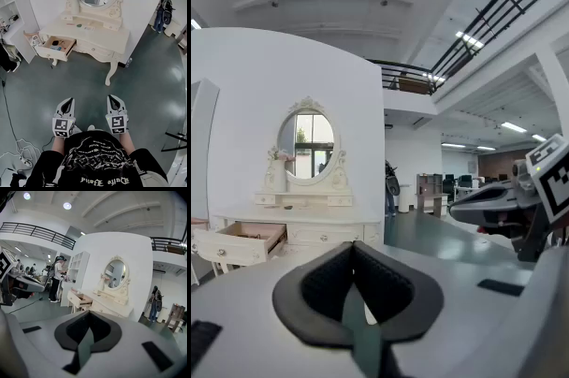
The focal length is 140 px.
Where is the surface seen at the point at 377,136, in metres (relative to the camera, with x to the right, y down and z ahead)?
(-0.011, -0.431, 1.127)

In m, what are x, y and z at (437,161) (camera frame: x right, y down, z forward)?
(1.990, -0.914, 4.746)

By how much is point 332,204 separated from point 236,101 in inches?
52.40

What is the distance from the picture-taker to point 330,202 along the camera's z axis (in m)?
0.925

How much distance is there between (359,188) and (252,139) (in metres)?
1.004

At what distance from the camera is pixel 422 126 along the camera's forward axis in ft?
13.731

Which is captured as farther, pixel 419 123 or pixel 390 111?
pixel 419 123

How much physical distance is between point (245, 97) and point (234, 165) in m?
0.637

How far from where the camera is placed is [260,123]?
0.825 m

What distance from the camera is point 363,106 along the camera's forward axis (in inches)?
41.82

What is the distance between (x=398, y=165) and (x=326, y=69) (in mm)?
3530

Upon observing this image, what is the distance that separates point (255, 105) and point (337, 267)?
1457 millimetres

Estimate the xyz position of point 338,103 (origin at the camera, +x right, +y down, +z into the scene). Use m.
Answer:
(-0.320, -0.701, 0.990)

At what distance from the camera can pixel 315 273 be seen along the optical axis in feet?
0.224

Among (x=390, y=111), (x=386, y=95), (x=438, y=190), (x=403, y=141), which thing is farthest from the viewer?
(x=438, y=190)

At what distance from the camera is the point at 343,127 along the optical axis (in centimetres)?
102.4

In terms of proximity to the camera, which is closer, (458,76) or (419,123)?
(458,76)

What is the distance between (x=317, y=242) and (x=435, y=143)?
4.952 metres

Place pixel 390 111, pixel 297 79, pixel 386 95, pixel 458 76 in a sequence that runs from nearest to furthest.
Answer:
pixel 297 79 → pixel 458 76 → pixel 386 95 → pixel 390 111

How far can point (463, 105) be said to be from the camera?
2666mm

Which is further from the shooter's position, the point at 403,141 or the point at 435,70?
the point at 403,141

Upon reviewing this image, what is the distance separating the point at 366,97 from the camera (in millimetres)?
1063

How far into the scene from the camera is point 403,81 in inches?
117.45
